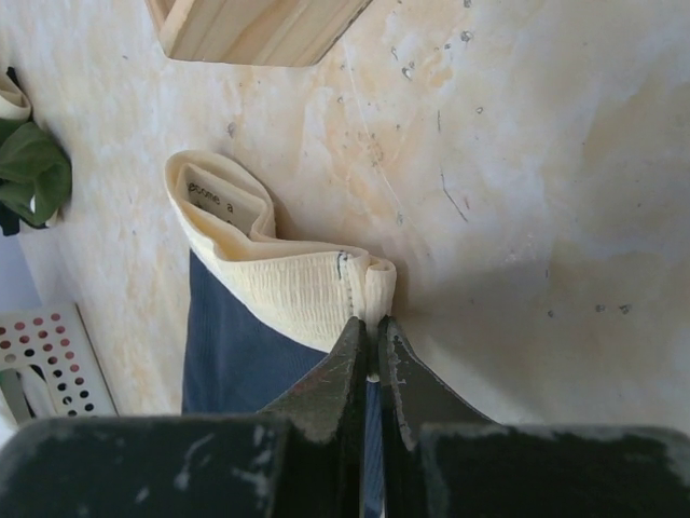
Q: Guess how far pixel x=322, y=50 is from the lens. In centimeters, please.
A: about 15.1cm
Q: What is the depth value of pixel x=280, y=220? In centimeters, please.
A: about 19.6cm
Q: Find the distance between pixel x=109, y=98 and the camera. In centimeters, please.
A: about 31.4cm
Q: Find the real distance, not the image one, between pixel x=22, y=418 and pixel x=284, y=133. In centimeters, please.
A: about 44.5cm
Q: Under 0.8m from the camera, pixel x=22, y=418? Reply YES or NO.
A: YES
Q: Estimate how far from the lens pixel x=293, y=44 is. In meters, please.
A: about 0.142m
